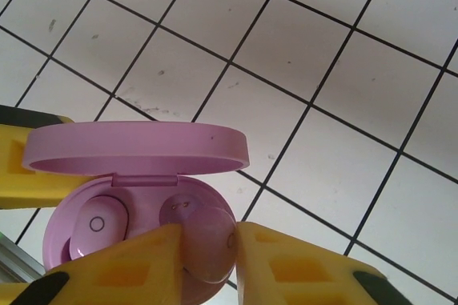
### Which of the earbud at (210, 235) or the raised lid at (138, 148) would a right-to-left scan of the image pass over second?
the raised lid

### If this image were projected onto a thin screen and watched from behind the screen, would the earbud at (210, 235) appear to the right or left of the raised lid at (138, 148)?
left

